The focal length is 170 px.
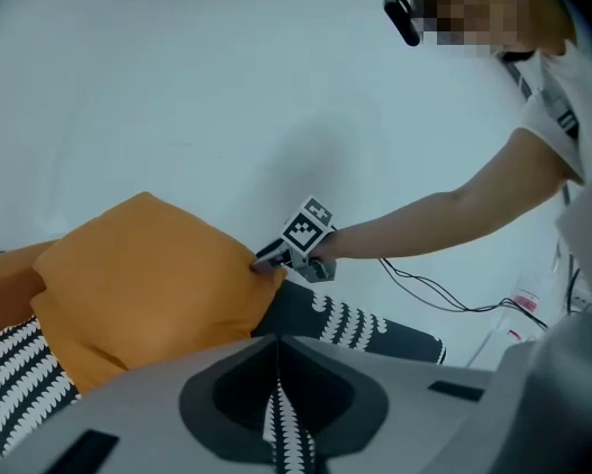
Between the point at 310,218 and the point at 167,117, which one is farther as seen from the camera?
the point at 167,117

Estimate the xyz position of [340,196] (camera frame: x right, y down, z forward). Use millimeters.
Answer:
(134, -122, 499)

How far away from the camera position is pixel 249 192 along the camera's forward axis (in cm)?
47.5

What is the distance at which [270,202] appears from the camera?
1.588ft

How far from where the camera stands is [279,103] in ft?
1.460

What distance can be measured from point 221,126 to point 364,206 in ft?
1.625

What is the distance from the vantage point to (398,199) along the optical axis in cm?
51.5

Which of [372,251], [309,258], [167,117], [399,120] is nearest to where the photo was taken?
[372,251]

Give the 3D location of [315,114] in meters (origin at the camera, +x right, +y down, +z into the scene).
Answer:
(0.065, -0.371, 0.459)

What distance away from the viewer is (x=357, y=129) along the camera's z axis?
47.6 cm

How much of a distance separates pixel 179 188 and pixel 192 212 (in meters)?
0.093

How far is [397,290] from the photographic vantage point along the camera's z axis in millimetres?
556

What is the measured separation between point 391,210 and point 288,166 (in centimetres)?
34.9

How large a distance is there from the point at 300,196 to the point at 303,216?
0.746 feet

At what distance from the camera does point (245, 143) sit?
45.5 centimetres

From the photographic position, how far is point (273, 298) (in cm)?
45.3

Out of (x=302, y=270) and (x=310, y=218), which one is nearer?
(x=310, y=218)

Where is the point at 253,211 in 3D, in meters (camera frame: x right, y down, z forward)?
(-0.123, -0.075, 0.483)

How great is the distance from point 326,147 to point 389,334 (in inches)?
25.66

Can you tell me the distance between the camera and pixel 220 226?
480mm

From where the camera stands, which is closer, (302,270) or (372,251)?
(372,251)

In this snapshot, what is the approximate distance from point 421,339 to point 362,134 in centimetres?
79.6

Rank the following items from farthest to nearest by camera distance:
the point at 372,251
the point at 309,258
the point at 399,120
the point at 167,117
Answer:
the point at 399,120, the point at 167,117, the point at 309,258, the point at 372,251
